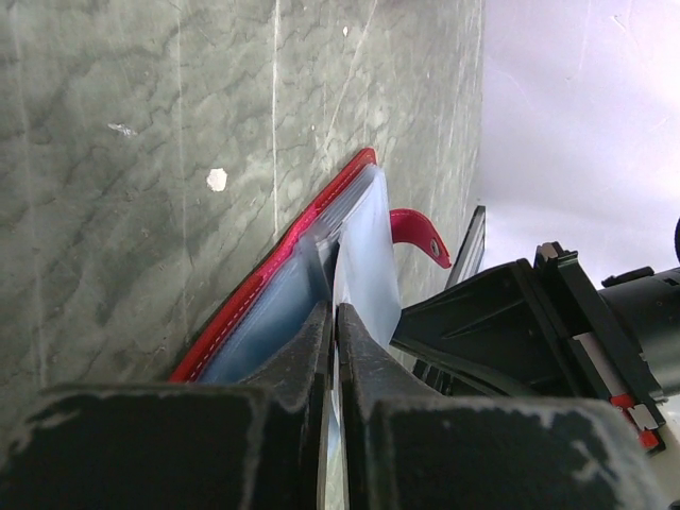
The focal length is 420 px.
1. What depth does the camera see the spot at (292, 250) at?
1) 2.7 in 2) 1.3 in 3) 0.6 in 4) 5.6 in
4)
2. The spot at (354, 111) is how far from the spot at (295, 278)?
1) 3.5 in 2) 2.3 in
1)
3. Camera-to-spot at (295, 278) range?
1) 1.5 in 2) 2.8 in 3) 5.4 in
3)
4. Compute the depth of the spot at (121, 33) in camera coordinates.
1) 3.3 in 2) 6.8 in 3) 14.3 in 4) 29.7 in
1)
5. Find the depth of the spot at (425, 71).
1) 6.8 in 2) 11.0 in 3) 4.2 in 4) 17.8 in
2)
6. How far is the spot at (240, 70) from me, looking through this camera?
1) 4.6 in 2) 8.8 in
1)
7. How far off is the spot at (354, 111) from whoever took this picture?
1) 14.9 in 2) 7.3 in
2)
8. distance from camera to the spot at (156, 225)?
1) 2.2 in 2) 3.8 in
2)
